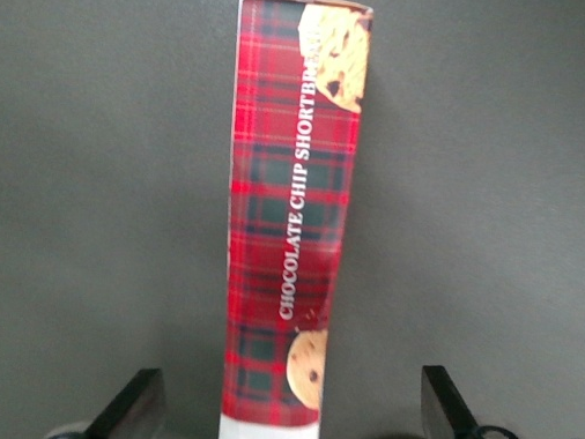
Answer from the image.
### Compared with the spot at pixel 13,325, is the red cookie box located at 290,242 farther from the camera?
no

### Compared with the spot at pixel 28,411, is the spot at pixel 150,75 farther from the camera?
no

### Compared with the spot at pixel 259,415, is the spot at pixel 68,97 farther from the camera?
yes

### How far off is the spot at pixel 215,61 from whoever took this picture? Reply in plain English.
The depth is 219 millimetres.

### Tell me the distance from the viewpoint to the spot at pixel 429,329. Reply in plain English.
It's 246 millimetres away.

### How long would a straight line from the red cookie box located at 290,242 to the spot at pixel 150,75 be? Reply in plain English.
I get 126 millimetres.

